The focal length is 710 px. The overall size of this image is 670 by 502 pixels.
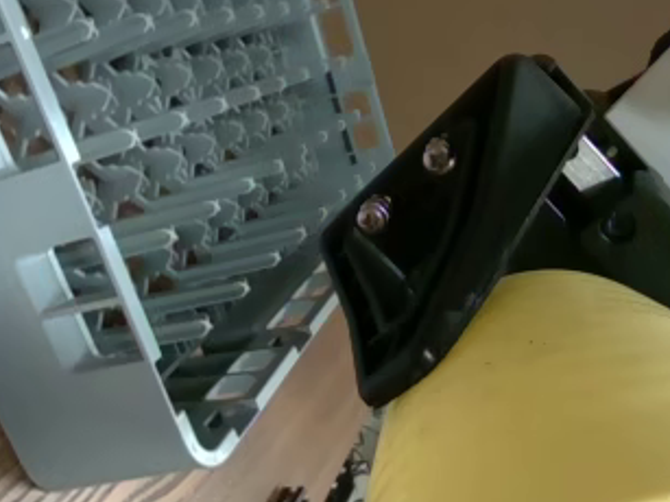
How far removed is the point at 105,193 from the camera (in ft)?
1.489

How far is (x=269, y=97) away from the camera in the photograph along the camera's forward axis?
631 mm

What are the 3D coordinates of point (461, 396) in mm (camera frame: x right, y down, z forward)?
(16, 19, 89)

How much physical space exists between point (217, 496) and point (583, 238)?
0.423 m

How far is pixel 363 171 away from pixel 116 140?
36.4 cm

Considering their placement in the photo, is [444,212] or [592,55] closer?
[444,212]

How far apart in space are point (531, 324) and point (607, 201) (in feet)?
0.227

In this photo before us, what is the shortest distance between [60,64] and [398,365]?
384 mm

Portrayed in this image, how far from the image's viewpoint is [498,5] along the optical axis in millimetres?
768

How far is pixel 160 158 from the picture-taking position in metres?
0.498

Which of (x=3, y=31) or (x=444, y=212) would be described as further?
(x=3, y=31)

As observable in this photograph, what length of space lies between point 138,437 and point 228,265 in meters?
0.193

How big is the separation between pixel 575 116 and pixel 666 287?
4.8 centimetres

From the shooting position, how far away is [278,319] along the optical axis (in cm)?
49.8

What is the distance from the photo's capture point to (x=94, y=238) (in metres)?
0.305

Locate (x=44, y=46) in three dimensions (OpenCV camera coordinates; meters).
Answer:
(-0.163, -0.114, 0.409)

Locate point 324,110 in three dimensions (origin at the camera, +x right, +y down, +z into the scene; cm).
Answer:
(-1.0, -13.7, 70.7)

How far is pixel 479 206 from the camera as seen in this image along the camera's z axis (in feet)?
0.405

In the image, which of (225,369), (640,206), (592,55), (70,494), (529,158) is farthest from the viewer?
(592,55)

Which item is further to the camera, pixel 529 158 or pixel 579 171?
pixel 579 171

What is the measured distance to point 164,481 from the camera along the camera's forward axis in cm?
46.4

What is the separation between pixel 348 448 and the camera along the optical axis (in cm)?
73.7

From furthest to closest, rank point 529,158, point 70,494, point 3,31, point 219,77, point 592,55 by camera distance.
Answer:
point 592,55
point 219,77
point 70,494
point 3,31
point 529,158
